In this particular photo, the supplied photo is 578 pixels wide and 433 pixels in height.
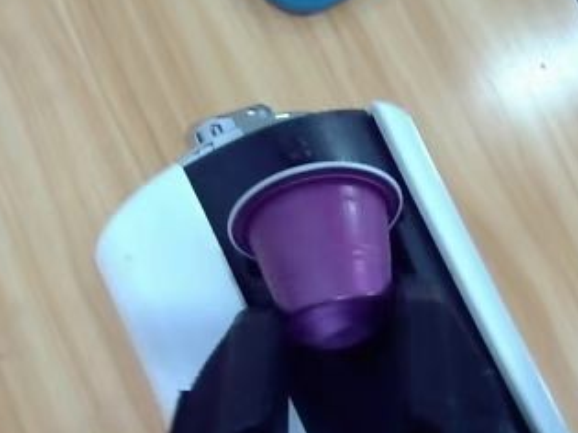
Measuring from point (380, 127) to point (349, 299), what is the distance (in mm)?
59

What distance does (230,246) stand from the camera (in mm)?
123

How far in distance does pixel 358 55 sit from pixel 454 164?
102mm

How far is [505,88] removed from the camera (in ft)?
1.401

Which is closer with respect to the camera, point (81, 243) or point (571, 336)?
point (81, 243)

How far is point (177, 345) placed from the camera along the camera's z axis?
0.418 feet

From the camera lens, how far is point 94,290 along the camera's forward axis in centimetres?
32.6

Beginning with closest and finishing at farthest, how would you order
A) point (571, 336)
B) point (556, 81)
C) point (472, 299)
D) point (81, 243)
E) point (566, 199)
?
1. point (472, 299)
2. point (81, 243)
3. point (571, 336)
4. point (566, 199)
5. point (556, 81)

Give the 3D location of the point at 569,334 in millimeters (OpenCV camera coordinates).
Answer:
(198, 81, 363)

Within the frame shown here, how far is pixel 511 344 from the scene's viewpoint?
128mm

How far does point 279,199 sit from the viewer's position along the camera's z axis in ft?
0.358

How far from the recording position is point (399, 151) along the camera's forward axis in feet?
0.459

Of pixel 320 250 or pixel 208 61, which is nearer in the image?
pixel 320 250

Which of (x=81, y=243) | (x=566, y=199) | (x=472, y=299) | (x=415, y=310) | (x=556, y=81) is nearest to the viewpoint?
(x=415, y=310)

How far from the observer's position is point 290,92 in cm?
39.6

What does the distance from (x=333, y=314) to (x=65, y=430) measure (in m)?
0.257

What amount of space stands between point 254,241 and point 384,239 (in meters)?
0.027

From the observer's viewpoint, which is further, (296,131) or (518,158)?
(518,158)

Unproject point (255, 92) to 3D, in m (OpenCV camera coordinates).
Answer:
(-0.021, -0.081, 0.391)

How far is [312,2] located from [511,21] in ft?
0.527

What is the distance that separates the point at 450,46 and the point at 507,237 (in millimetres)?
151

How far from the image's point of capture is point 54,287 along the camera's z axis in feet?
1.062

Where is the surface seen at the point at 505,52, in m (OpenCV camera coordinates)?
(0.167, -0.125, 0.439)
